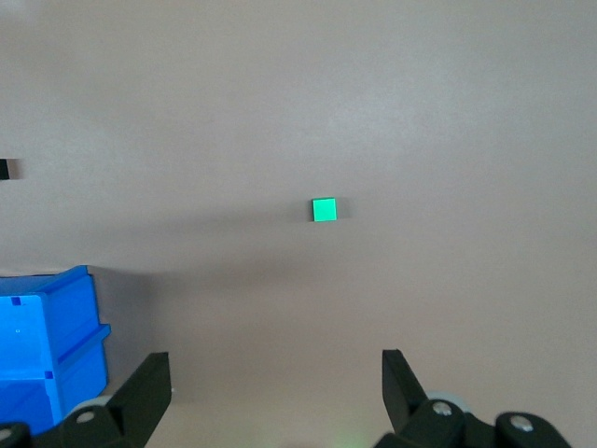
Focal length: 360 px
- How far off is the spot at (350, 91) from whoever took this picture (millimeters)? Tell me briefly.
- Measured from the camera, the spot at (350, 91) is 579 millimeters away.
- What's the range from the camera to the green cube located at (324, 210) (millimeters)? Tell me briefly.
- From the viewpoint of this photo, the green cube located at (324, 210) is 591 millimeters away.
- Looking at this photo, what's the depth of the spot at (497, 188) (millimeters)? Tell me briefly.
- The z-distance from the camera to the spot at (497, 188) is 596 millimeters.
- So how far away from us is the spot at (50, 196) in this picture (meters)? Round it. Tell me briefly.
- Measured from the camera, the spot at (50, 196) is 0.64 meters away.
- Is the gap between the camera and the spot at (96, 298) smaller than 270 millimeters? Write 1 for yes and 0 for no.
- 0
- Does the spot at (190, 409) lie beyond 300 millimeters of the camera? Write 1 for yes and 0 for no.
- 1
